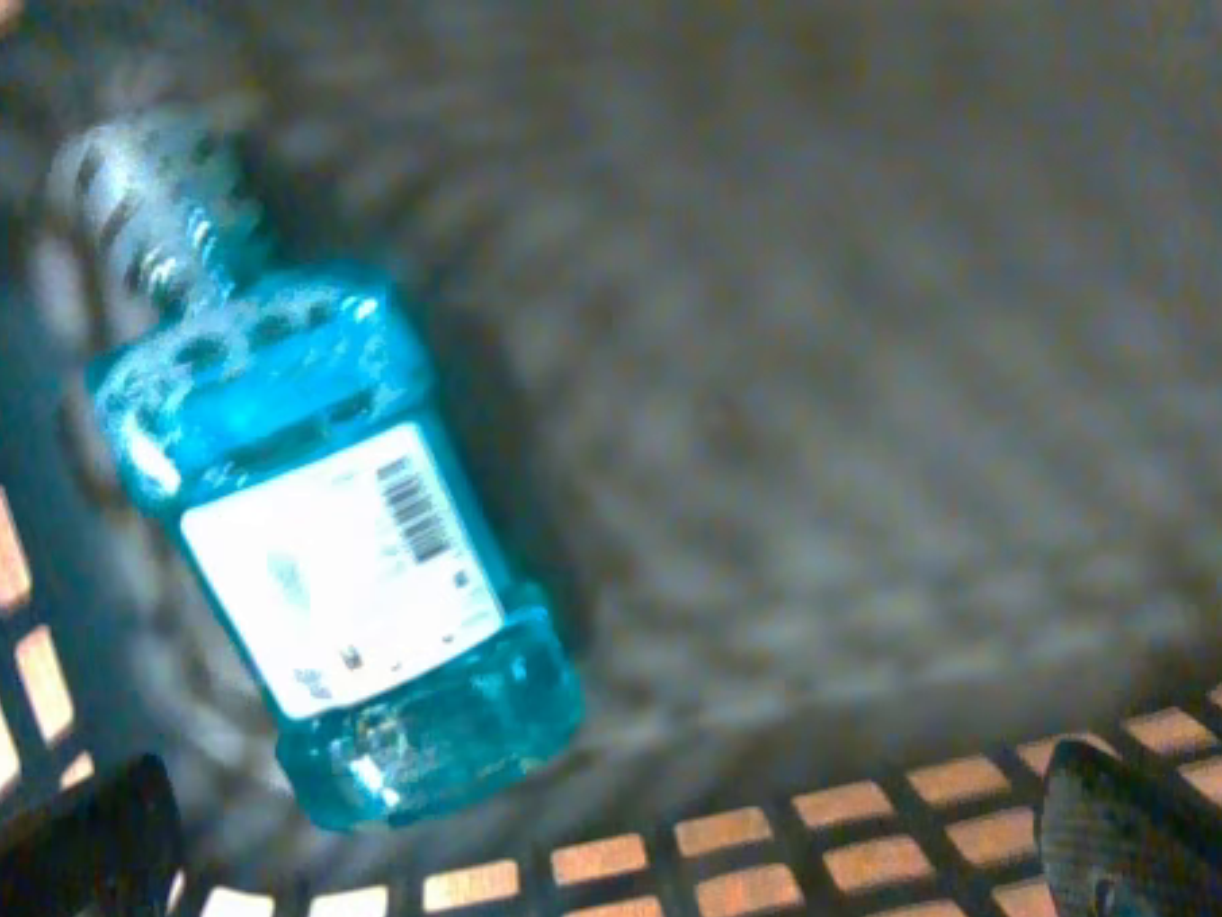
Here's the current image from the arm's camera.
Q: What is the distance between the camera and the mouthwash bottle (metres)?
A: 0.200m.
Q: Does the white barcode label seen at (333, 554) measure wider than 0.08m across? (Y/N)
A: N.
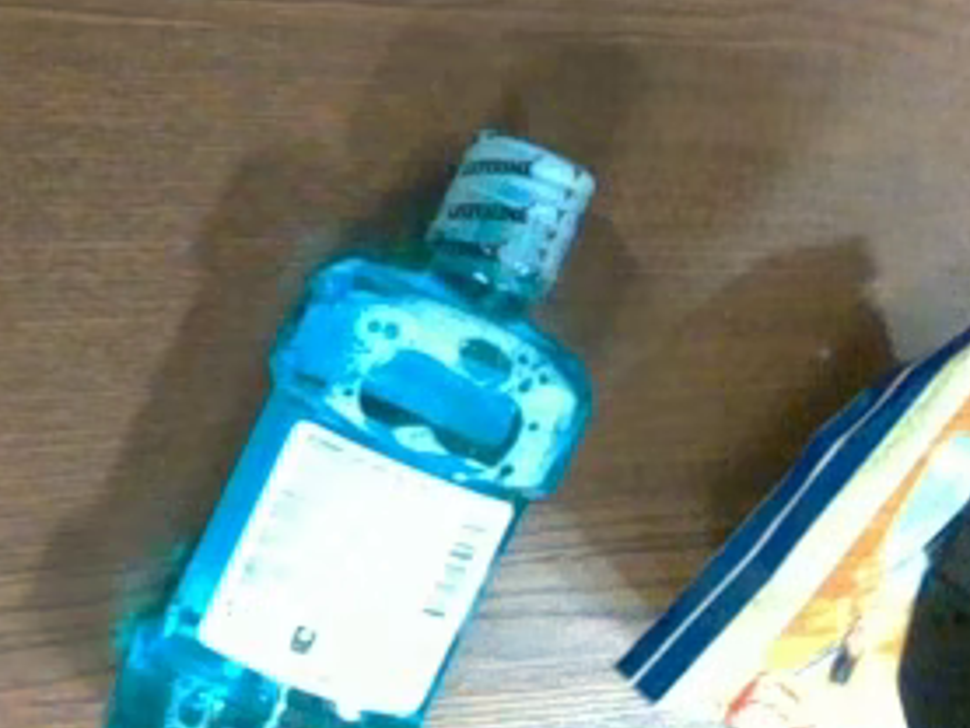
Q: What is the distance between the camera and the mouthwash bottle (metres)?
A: 0.260m.
